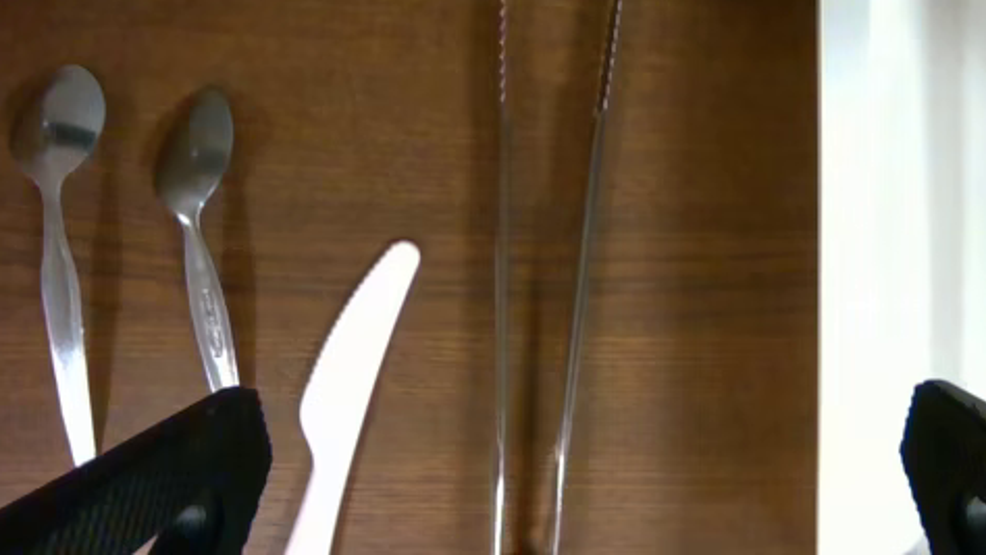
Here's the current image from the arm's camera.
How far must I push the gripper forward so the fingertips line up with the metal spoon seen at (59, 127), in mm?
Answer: I'd say 143 mm.
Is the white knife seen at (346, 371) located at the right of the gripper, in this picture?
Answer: No
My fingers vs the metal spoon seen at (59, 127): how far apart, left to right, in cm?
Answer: Probably 18.2 cm to the left.
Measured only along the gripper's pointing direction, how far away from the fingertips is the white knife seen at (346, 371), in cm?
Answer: 11.3 cm from the fingertips.
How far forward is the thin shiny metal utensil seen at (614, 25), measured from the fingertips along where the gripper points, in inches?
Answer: It's 7.0 in.
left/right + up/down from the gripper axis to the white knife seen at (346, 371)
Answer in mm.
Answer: It's 86 mm to the left and 92 mm down in the gripper's frame.
